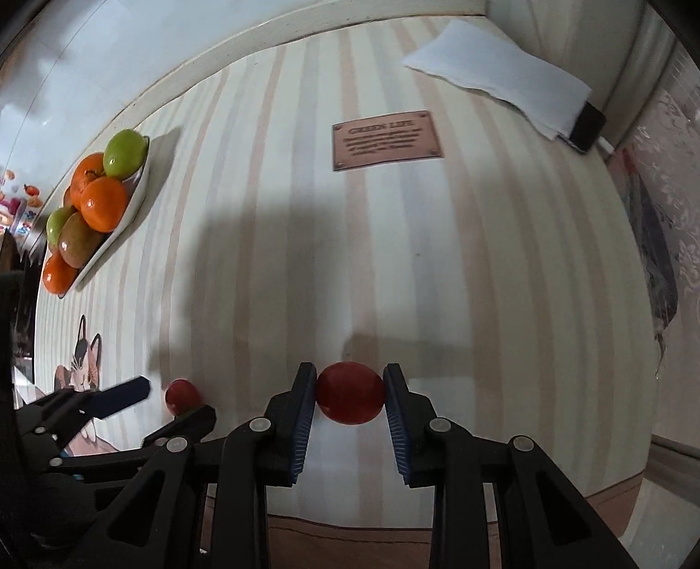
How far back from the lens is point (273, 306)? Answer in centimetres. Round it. 17 centimetres
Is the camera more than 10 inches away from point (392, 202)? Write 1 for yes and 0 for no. 0
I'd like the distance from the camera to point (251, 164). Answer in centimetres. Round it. 20 centimetres
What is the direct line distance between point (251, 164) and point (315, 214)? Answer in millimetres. 83 millimetres
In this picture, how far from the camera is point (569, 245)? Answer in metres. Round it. 0.13 metres
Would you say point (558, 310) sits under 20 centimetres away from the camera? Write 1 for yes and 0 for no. 1
